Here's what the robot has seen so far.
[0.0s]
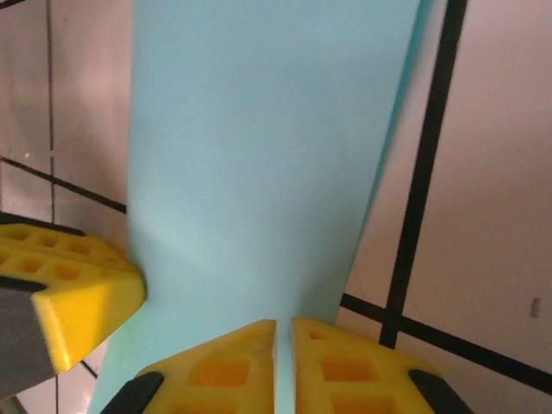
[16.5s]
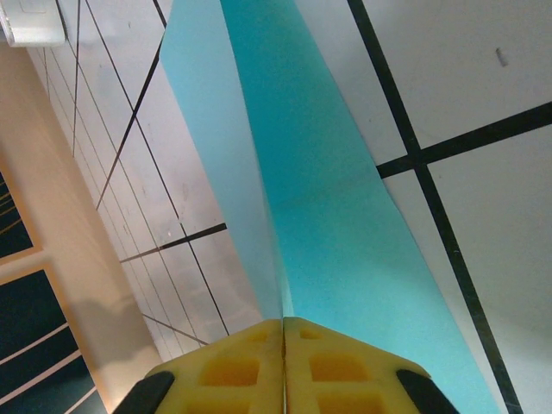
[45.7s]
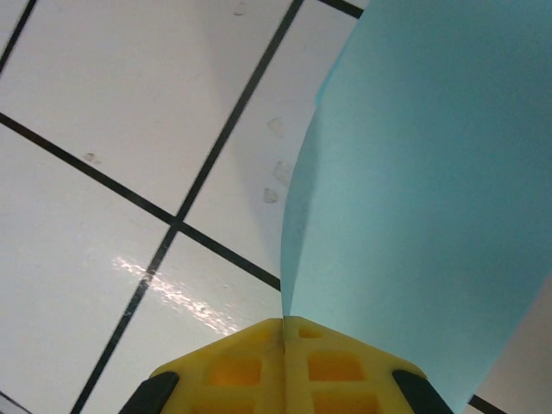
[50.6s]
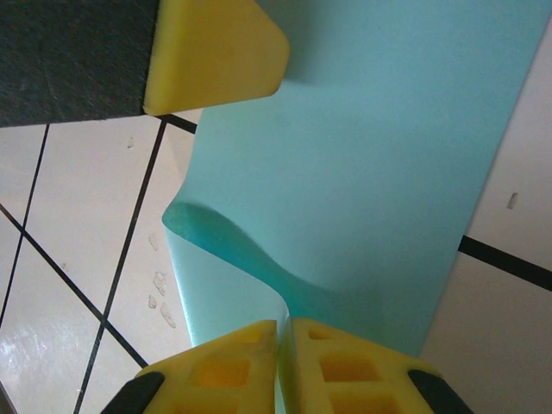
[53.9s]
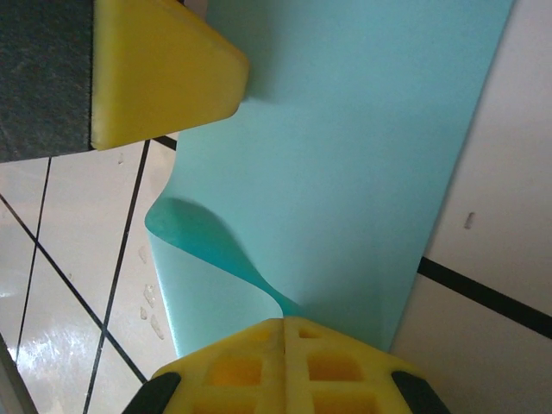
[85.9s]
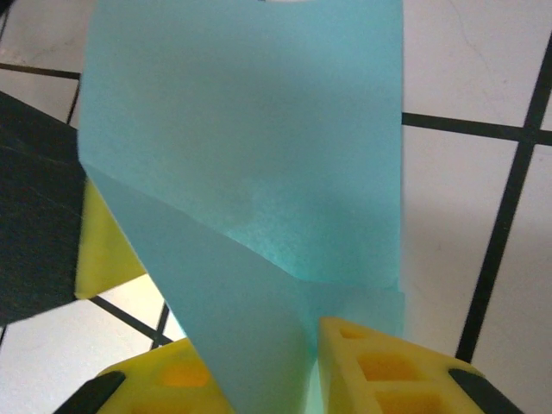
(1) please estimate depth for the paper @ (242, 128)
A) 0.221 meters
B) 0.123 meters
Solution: B
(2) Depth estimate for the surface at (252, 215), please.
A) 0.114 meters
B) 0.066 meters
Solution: A
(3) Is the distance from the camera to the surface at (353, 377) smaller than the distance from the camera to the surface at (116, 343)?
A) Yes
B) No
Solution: A
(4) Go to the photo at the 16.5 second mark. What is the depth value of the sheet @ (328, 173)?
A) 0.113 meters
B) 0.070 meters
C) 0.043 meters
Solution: A
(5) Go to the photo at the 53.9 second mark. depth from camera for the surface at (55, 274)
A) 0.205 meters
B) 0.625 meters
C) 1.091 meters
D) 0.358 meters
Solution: A
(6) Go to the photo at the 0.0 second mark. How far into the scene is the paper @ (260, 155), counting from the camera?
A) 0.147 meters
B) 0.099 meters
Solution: B
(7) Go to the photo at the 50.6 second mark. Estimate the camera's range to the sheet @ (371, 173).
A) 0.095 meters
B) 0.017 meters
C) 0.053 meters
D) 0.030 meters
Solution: A
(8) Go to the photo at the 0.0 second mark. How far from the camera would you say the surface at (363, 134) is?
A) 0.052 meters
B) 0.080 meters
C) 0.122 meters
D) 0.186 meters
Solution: B
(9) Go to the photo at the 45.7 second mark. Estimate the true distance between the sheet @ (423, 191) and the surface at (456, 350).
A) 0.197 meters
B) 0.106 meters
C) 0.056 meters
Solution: C
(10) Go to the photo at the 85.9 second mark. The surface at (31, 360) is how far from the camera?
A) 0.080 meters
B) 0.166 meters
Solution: B
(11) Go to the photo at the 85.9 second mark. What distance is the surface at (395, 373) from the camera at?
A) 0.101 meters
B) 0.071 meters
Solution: B
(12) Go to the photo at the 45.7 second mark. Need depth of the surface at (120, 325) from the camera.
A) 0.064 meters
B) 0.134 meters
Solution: B
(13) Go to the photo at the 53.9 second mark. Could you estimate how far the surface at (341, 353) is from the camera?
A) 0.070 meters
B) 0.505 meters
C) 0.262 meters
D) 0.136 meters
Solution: A
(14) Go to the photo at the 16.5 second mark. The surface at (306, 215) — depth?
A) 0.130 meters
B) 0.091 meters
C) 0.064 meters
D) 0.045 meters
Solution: A
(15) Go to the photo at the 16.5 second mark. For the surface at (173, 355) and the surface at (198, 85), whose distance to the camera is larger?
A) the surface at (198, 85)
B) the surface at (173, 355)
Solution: B
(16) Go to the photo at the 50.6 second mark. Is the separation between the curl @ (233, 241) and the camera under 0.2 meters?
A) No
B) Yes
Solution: B
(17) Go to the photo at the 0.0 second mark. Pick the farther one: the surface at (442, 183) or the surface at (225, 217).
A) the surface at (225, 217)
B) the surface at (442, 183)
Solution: A
